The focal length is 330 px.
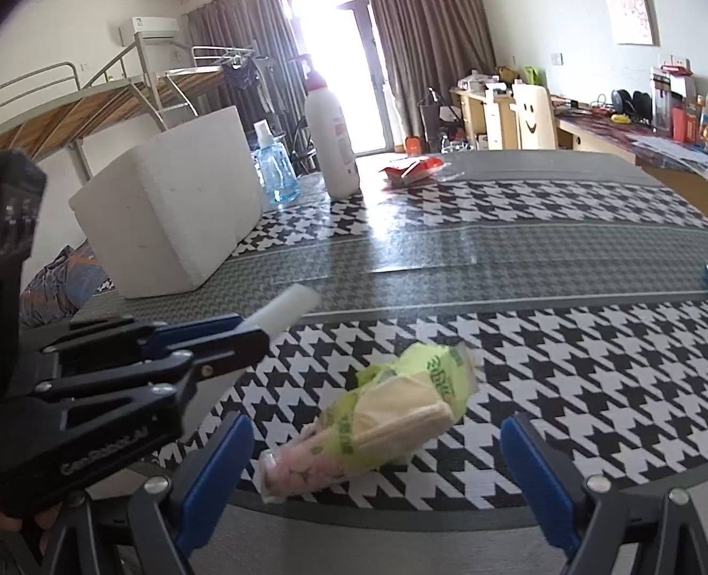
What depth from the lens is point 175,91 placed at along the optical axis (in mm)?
1673

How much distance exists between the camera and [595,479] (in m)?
0.055

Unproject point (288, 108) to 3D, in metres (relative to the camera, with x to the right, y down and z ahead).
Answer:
(-0.751, -2.033, 3.254)

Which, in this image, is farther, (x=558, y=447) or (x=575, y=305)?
(x=575, y=305)

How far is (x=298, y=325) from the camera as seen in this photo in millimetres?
217

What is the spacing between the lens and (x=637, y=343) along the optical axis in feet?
0.427

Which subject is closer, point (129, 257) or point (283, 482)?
point (283, 482)

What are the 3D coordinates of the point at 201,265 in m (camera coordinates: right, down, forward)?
(-0.154, -0.026, 0.307)

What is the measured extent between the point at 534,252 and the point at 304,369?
0.185m

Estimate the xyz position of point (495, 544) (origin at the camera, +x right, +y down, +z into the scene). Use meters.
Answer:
(0.050, 0.091, 0.082)

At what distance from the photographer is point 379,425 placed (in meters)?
0.096

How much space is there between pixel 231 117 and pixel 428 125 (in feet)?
10.025

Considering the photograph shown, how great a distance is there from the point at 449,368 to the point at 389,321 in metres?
0.091

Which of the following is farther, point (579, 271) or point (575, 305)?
point (579, 271)

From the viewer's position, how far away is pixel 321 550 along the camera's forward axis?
0.096 metres

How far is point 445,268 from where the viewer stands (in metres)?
0.229

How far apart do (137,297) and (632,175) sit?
68.9 cm

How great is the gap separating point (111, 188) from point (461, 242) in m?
0.326

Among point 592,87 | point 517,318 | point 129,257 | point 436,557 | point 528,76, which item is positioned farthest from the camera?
point 528,76

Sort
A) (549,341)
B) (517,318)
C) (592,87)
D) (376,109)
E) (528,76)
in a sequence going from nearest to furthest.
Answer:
(549,341) < (517,318) < (592,87) < (528,76) < (376,109)

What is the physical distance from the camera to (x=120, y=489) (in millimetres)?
132

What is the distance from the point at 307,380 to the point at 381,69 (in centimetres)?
391.2

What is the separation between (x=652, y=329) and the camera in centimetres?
13.3
